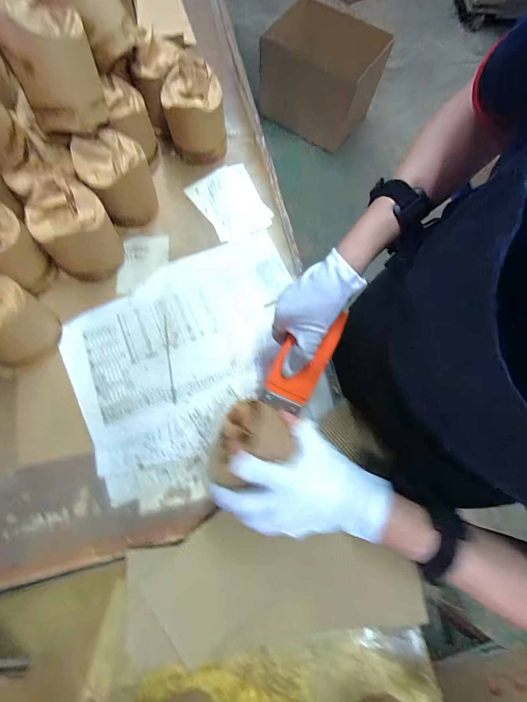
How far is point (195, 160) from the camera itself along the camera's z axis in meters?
0.594

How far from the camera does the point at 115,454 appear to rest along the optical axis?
43.4cm

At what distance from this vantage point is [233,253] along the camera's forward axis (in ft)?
1.790

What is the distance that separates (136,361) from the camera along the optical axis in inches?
18.50

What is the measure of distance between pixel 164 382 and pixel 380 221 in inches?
13.98

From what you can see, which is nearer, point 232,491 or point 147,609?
point 232,491

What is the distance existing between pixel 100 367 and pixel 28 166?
13.15 inches

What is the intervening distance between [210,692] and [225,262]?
58.5 cm

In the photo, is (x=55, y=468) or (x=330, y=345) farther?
(x=55, y=468)

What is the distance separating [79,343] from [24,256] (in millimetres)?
155

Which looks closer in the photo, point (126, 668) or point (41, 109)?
point (126, 668)

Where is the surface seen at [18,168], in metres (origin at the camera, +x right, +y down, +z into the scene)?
(-0.370, -0.276, 0.465)

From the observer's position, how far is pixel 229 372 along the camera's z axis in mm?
476

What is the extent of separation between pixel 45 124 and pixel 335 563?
0.738 m

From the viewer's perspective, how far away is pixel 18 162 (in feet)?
1.508

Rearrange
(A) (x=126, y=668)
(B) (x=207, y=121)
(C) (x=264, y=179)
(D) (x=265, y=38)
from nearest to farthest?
(A) (x=126, y=668) < (B) (x=207, y=121) < (C) (x=264, y=179) < (D) (x=265, y=38)

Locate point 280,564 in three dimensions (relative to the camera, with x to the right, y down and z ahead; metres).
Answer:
(0.023, 0.286, 0.412)

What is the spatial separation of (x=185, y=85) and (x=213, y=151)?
110 mm

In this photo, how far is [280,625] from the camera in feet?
1.256

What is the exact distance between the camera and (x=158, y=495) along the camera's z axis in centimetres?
42.1

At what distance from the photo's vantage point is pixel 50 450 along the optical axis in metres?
0.432

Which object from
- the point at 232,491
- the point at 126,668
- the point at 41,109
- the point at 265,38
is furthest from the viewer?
the point at 265,38

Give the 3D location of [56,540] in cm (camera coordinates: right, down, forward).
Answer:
(-26.8, 24.5, 39.7)
